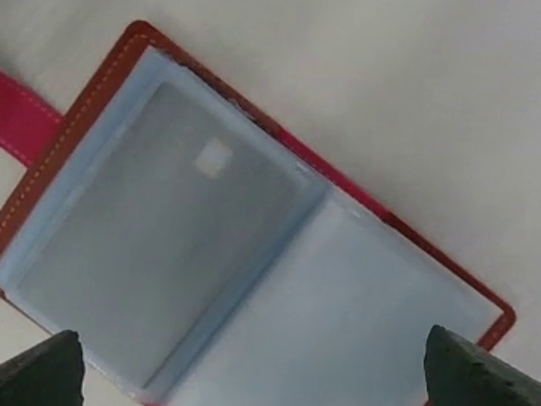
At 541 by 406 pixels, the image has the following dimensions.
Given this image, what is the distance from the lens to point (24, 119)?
0.207 meters

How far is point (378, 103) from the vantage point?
7.97 inches

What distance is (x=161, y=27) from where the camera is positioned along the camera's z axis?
0.671 feet

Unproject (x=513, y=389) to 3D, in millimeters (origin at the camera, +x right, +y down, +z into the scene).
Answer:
(41, 32, 102)

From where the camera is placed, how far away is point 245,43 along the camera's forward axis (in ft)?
0.668

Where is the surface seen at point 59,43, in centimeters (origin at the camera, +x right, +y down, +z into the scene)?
(-6.8, -5.1, 20.7)

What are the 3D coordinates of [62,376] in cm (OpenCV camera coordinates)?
(-4.4, 3.7, 12.8)

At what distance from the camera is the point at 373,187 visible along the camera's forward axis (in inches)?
8.03

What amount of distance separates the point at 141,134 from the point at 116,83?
1.9 centimetres

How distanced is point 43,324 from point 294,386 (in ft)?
0.279

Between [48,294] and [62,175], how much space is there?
0.039 metres

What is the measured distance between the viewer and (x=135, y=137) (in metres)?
0.196

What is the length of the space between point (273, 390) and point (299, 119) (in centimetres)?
8.8

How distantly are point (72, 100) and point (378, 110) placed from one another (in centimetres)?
10.0

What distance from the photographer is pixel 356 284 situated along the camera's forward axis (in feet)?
0.639

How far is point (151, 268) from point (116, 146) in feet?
0.131

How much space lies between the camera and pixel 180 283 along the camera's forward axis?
0.648 ft

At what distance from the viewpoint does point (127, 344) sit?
200 millimetres
